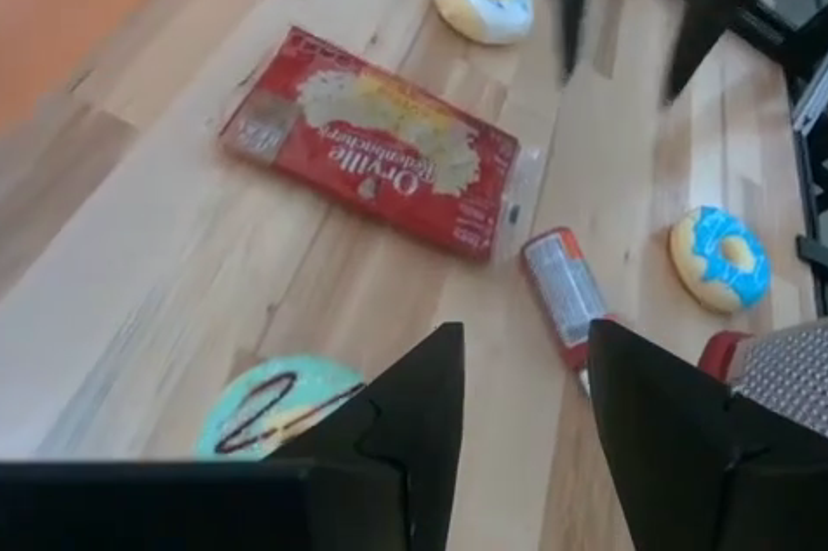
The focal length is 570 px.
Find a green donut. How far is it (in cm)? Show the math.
Pixel: (279, 412)
Opposite edges: (196, 451), (336, 361)
Apparent size = sqrt((336 - 196)**2 + (451 - 361)**2) = 166 px
Real size ~ 6.4 cm
Distance = focal length * real size / apparent size = 570 * 6.4 / 166 = 22.0 cm
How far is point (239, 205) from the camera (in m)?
0.291
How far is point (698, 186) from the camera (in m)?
0.485
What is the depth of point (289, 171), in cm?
29.9
